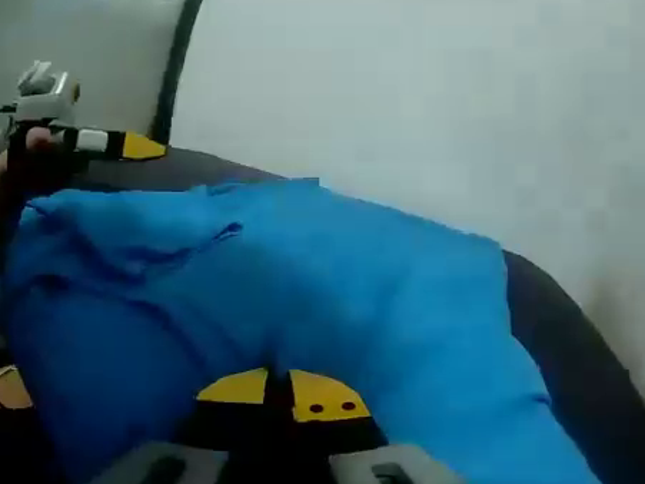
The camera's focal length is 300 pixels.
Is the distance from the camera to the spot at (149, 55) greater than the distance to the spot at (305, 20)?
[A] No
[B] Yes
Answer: B
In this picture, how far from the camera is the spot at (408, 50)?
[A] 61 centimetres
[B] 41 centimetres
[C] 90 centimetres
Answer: A
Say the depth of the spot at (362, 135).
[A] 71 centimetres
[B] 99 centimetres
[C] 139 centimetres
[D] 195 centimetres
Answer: A
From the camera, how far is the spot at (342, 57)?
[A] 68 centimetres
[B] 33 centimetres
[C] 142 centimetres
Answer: A
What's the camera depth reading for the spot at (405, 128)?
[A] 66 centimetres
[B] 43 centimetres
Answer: A
